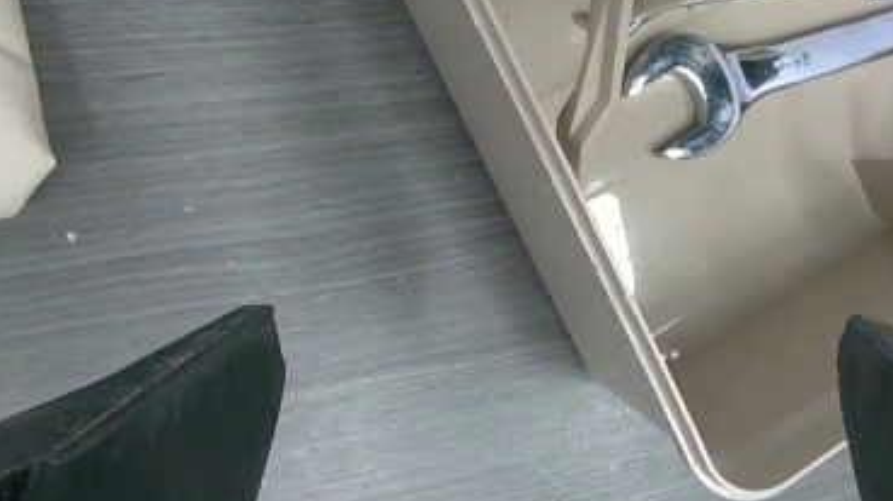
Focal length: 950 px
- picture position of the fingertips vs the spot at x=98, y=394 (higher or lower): higher
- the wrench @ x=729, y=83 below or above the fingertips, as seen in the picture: above
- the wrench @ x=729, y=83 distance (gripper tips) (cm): 24.3
